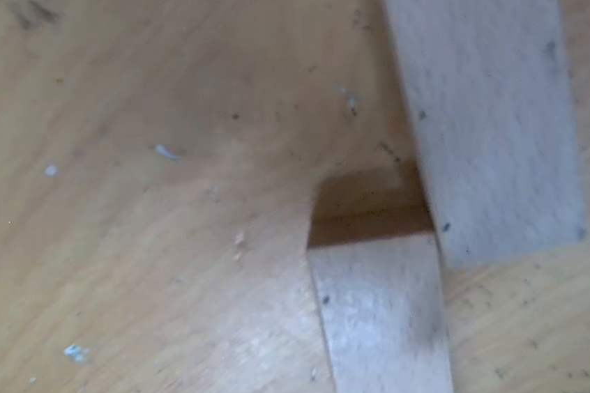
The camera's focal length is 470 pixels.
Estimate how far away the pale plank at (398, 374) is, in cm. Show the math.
Actual span ≈ 2.8 cm
Opposite edges: (335, 387), (449, 365)
Apparent span = sqrt((449 - 335)^2 + (387 - 365)^2) = 116 px
Distance = focal length * actual span / apparent span = 470 * 2.8 / 116 = 11.3 cm
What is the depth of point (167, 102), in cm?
11.6
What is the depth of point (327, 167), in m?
0.114
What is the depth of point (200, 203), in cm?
12.4
